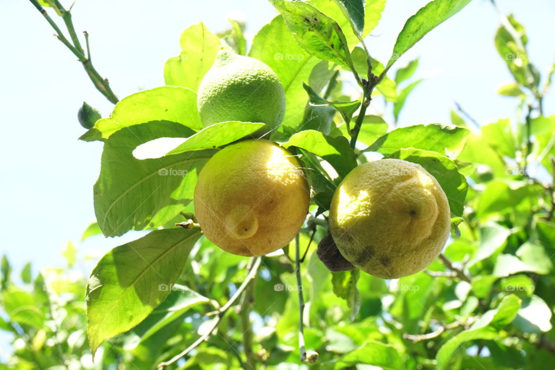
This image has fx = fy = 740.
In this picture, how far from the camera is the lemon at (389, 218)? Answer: 39.2 cm
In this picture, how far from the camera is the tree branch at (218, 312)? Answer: 52.5 cm
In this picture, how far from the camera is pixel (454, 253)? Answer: 68.0 cm
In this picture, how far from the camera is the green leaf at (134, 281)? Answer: 45.0 cm
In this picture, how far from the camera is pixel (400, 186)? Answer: 39.8 cm
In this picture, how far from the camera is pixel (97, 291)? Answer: 43.6 cm
